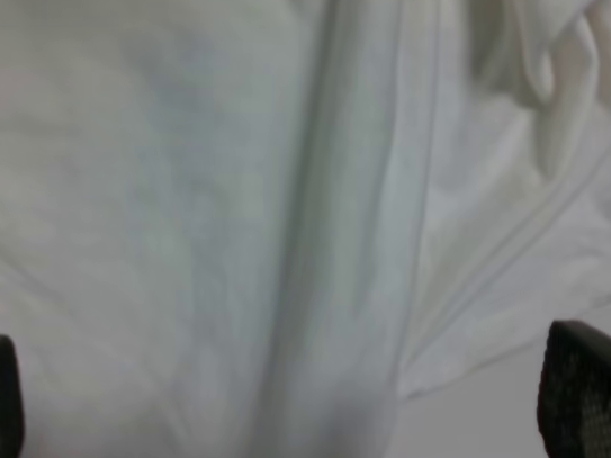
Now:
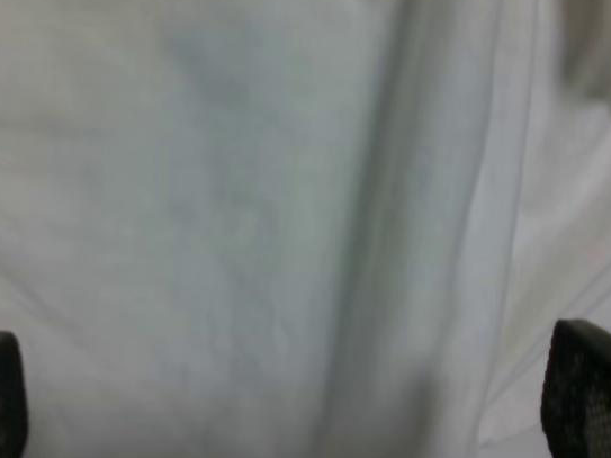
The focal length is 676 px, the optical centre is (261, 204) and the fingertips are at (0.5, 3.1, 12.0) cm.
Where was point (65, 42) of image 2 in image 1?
[49, 57]
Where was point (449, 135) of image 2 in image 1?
[365, 128]
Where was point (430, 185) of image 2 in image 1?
[350, 171]
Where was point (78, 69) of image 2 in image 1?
[59, 79]
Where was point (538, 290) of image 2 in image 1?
[450, 259]
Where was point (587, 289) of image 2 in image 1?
[492, 257]
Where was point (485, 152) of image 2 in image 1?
[397, 141]
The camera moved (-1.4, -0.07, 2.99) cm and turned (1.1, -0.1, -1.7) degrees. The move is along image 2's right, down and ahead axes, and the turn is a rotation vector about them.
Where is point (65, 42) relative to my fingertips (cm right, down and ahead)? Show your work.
Same point in image 1: (49, 57)
Lens distortion: small
Without the rotation = (49, 57) rotated by (-1.1, 0.1, 1.7) degrees = (55, 64)
Disparity in y = 64 − 42 = 22 px
Pixels from centre = 64 − 204 = -140 px
Depth = (focal length × move down − pixels from centre × move ahead) ÷ disparity = (676 × (-0.07) − (-140) × 2.99) ÷ 22 = (-47.32 − (-418.6)) ÷ 22 = 371.28 ÷ 22 = 16.9 cm
Right of the camera = (x − centre x) × depth ÷ focal length = (65 − 261) × 16.9 ÷ 676 = -4.9 cm
Down from the camera = (y − centre y) × depth ÷ focal length = (42 − 204) × 16.9 ÷ 676 = -4.0 cm
Offset = (right, down, depth) − fingertips = (-4.9, -4.0, 16.9) − (0.5, 3.1, 12.0) = (-5.4, -7.1, 4.9) cm
Between the fingers? no
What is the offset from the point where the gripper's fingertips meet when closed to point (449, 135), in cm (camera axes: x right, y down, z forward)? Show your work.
Same point in image 1: (365, 128)
Lens distortion: small
Without the rotation = (365, 128) rotated by (-1.1, 0.1, 1.7) degrees = (368, 144)
Disparity in x = 368 − 449 = -81 px
Pixels from centre = 368 − 261 = 107 px
Depth = (focal length × move right − pixels from centre × move ahead) ÷ disparity = (676 × (-1.4) − 107 × 2.99) ÷ (-81) = (-946.4 − 319.93) ÷ (-81) = -1266.33 ÷ (-81) = 15.6 cm
Right of the camera = (x − centre x) × depth ÷ focal length = (449 − 261) × 15.6 ÷ 676 = 4.3 cm
Down from the camera = (y − centre y) × depth ÷ focal length = (135 − 204) × 15.6 ÷ 676 = -1.6 cm
Offset = (right, down, depth) − fingertips = (4.3, -1.6, 15.6) − (0.5, 3.1, 12.0) = (3.8, -4.7, 3.6) cm
Between the fingers? no
